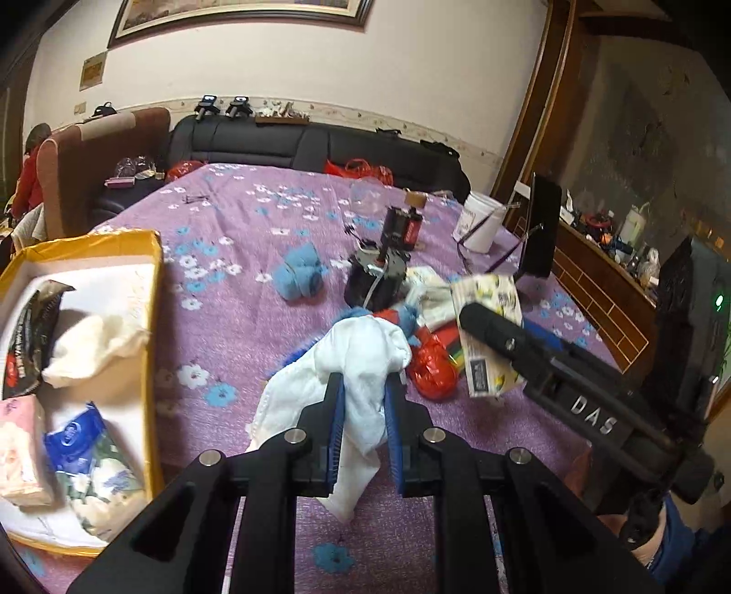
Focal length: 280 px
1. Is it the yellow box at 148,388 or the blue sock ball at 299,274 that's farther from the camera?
My answer is the blue sock ball.
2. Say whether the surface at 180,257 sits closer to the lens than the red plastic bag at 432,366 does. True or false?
False.
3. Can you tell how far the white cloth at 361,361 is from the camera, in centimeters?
11.1 centimeters from the camera.
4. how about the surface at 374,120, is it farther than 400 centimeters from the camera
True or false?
False.
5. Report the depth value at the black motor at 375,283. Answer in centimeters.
About 26.7 centimeters.
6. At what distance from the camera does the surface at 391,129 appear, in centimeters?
152.2 centimeters.
